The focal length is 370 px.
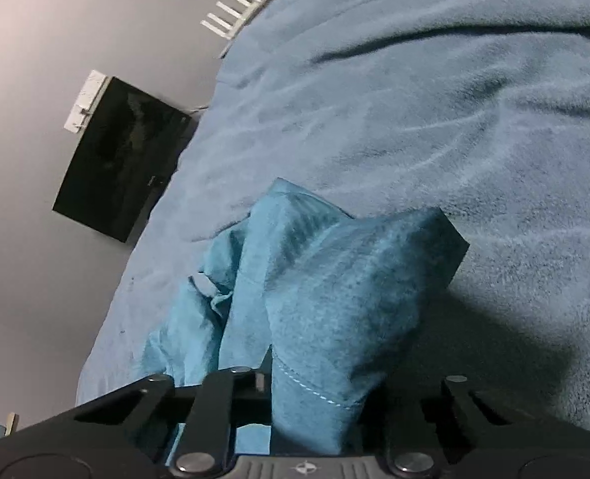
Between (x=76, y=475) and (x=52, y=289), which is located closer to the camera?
(x=76, y=475)

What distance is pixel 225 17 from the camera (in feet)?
5.135

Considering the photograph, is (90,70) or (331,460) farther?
(90,70)

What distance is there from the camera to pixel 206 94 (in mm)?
1716

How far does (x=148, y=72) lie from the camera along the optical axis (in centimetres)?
160.3

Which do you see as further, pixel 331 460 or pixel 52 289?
pixel 52 289

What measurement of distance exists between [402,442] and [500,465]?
0.019m

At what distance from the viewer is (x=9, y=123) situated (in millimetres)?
1489

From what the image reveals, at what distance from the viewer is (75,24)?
1.388 m

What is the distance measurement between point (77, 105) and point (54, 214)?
61.6 cm

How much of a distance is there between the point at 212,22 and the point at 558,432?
192.6 centimetres

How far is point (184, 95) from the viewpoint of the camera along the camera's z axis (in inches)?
66.68

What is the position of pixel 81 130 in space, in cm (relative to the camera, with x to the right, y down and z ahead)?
(-110.4, -57.4, 163.5)

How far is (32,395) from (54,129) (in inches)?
63.07

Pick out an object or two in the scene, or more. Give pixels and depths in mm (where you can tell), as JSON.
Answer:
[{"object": "blanket", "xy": [528, 141]}, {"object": "teal garment", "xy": [333, 296]}, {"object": "white rack", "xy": [233, 14], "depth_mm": 1564}]

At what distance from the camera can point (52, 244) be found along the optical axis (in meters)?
1.827

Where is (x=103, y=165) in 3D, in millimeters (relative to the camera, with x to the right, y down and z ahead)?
(-924, -366, 1605)

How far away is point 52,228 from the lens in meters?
1.792
